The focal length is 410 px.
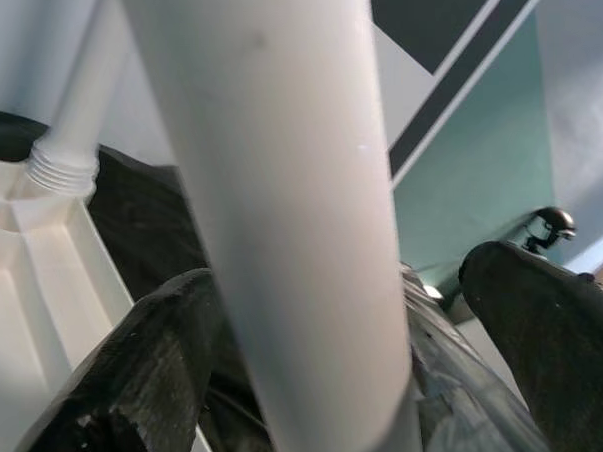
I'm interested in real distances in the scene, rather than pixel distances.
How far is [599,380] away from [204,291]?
0.07 metres

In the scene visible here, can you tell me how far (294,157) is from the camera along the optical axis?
55mm

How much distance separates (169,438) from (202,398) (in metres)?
0.01

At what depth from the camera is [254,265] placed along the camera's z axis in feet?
0.20

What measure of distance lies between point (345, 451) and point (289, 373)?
2.0 centimetres

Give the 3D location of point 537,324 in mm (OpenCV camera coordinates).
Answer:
(44, 18, 74)

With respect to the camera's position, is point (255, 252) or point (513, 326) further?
point (513, 326)

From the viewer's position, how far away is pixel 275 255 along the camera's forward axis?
0.200 ft

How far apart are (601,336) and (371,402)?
0.04m

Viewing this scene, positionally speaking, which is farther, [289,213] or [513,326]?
[513,326]

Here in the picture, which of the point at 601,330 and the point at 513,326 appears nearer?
the point at 601,330

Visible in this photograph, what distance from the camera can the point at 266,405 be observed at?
80mm

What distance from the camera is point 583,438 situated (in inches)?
2.40

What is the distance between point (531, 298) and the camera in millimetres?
78

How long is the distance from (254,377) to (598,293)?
64 millimetres

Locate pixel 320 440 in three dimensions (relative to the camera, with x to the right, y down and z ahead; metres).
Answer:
(0.004, 0.040, 0.076)

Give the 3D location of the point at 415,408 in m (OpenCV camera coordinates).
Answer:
(0.023, 0.036, 0.080)

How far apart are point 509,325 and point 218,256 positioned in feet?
0.20

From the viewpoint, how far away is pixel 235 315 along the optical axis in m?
0.07

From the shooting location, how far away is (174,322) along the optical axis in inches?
2.85

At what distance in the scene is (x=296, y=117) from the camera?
53mm
